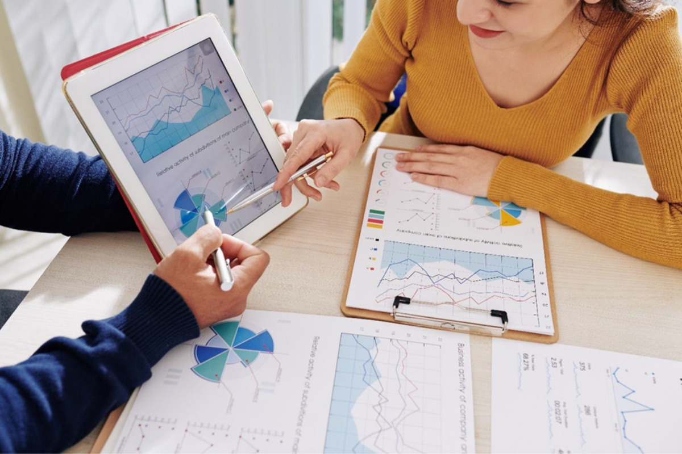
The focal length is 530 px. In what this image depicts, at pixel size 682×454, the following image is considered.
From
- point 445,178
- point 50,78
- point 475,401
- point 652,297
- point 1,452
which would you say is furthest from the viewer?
point 50,78

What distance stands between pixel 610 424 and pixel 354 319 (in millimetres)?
325

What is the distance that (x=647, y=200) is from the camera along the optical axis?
854mm

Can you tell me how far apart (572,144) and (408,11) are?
373 millimetres

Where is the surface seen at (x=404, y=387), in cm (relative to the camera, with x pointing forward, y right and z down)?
(64, 8, 19)

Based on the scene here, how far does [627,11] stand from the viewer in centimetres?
80

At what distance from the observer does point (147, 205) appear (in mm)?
704

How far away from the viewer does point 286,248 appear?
2.65ft

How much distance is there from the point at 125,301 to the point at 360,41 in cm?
65

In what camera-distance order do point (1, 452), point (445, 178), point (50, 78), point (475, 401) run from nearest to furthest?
point (1, 452) < point (475, 401) < point (445, 178) < point (50, 78)

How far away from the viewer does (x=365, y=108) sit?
101 centimetres

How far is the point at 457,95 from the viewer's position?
0.97m

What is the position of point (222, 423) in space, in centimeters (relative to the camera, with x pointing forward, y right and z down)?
(60, -13, 22)

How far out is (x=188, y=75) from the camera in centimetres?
73

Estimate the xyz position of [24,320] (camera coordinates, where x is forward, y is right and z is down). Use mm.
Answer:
(695, -413, 122)

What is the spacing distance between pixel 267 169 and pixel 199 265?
22 centimetres

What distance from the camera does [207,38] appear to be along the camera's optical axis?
74 centimetres

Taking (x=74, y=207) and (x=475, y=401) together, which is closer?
(x=475, y=401)

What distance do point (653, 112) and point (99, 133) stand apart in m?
0.79

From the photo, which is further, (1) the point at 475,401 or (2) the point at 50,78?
(2) the point at 50,78

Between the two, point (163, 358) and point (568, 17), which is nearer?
point (163, 358)

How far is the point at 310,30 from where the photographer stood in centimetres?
167

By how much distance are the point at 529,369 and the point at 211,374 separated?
0.39 meters
